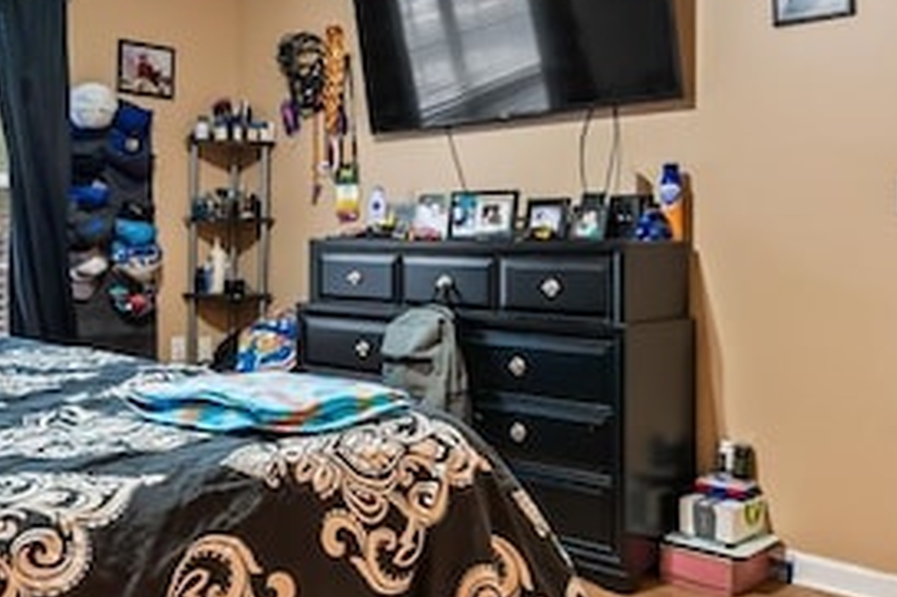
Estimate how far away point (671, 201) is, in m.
3.375
